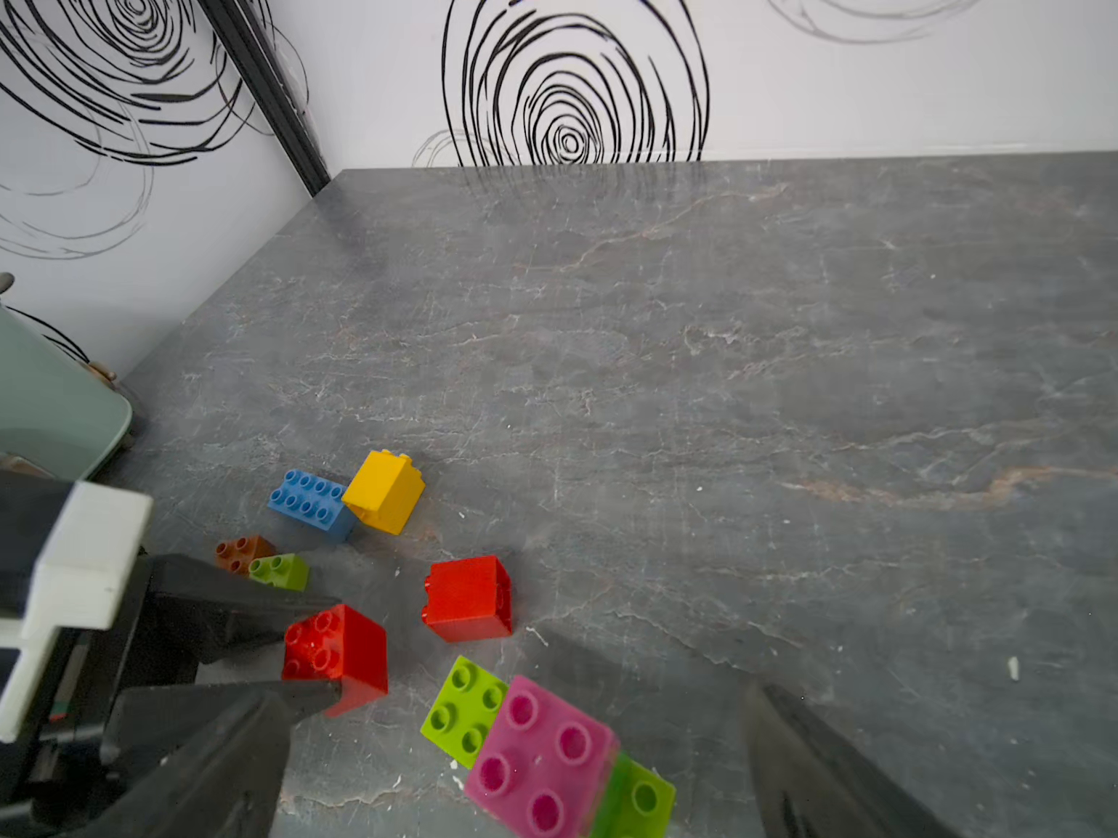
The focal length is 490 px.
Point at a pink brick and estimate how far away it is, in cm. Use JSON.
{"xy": [540, 773], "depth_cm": 13.0}
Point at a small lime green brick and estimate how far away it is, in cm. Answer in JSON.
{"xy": [283, 570], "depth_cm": 31.4}
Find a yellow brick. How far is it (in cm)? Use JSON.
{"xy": [380, 497], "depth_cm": 31.2}
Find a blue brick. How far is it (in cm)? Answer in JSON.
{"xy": [307, 500], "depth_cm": 33.7}
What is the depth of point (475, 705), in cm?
19.9
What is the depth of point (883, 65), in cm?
38.1
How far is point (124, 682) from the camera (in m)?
0.184
